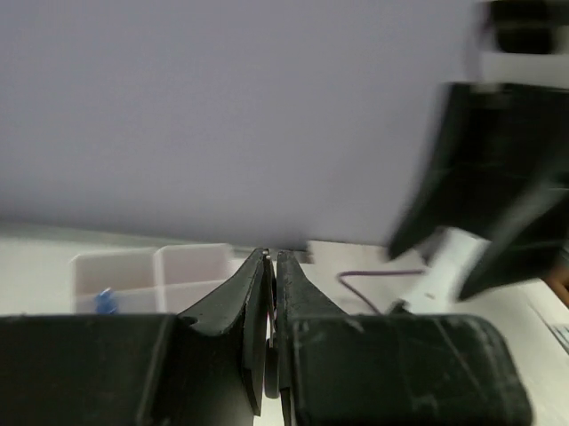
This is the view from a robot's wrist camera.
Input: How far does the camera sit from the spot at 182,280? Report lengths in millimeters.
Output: That's 490 mm.
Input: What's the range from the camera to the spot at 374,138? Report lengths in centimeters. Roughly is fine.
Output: It's roughly 61 cm from the lens.
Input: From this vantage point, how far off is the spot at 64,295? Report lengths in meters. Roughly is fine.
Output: Looks like 0.52 m.
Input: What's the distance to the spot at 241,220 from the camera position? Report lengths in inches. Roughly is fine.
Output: It's 27 in away.
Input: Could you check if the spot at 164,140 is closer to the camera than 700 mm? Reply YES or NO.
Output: YES
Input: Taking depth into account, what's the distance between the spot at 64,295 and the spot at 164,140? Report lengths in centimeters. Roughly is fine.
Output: Estimated: 28 cm.
